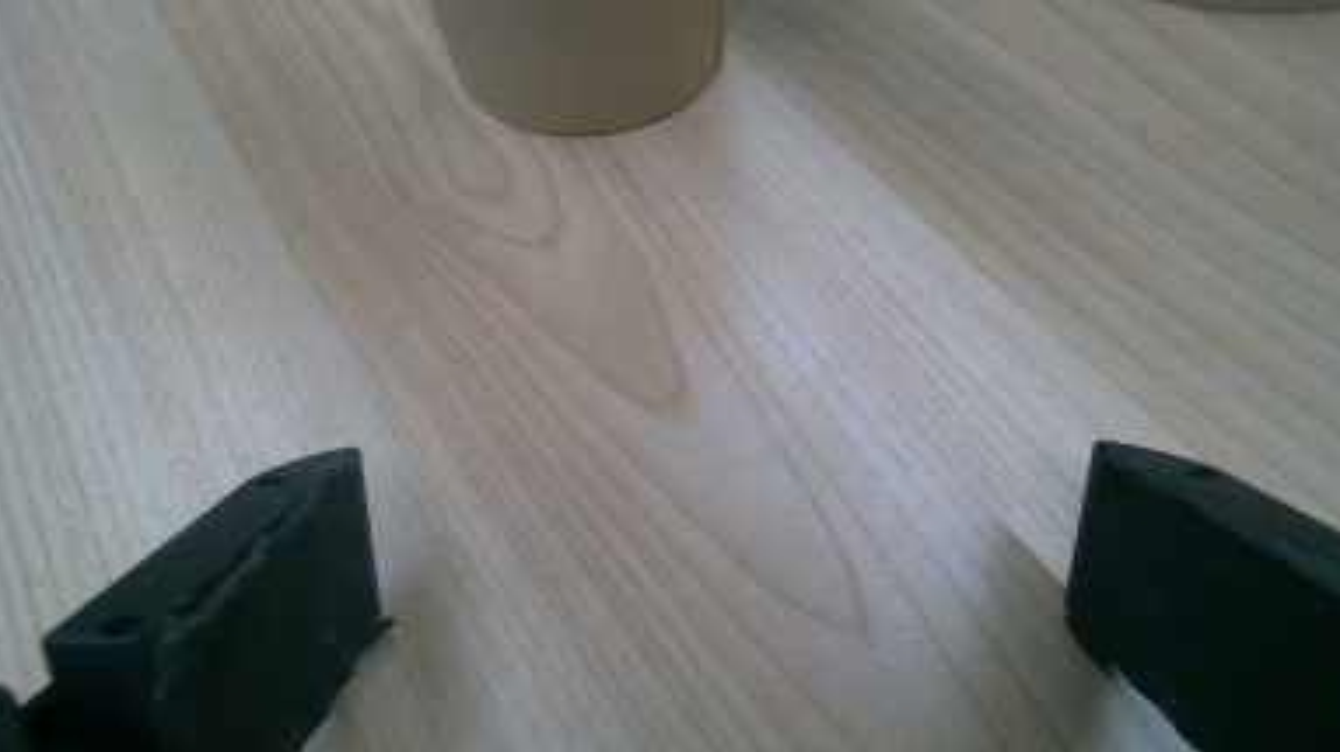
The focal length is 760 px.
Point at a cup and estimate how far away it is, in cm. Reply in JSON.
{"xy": [572, 64], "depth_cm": 12.3}
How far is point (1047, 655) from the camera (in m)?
0.094
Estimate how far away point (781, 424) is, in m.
0.109
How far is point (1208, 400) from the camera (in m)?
0.111
